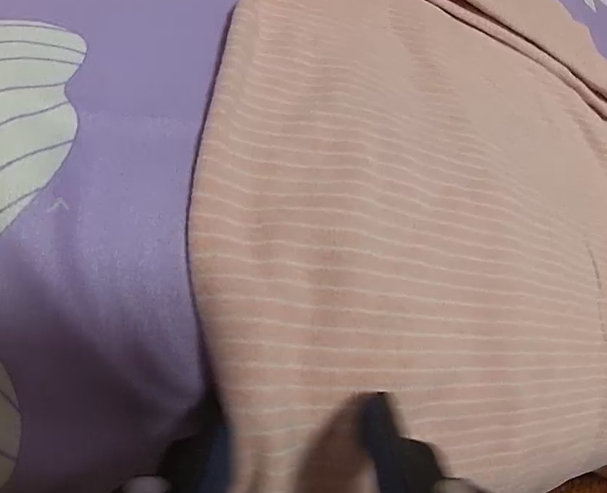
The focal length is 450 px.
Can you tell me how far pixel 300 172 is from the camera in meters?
0.132

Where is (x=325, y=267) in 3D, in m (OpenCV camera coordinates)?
(0.006, 0.006, 0.124)

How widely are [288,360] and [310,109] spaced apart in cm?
8.2

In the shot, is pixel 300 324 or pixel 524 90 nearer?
pixel 300 324

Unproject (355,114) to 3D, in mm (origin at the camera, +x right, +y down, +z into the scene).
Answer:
(18, -47, 152)

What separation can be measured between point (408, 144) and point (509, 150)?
67mm

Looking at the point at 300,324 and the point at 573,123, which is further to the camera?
the point at 573,123

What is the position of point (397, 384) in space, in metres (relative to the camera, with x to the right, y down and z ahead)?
(0.027, 0.040, 0.124)

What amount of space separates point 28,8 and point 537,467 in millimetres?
256

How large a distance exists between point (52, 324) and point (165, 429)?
37 mm

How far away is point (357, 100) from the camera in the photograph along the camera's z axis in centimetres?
15.6

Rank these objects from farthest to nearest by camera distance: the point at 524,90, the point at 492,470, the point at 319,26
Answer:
1. the point at 524,90
2. the point at 319,26
3. the point at 492,470

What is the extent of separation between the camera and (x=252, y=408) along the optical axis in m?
0.105

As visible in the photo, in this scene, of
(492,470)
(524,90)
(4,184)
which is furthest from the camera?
(524,90)

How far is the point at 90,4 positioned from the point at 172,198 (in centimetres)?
8.6

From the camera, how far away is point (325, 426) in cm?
11.2

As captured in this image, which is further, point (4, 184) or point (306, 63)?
point (306, 63)

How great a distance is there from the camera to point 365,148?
0.479 feet

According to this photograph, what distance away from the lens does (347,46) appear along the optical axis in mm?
169

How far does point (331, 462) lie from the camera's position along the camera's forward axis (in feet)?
0.366

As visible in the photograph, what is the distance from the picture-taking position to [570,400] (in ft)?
0.512

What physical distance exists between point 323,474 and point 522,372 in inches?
3.36

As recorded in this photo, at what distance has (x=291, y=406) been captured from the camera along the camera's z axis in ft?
0.359
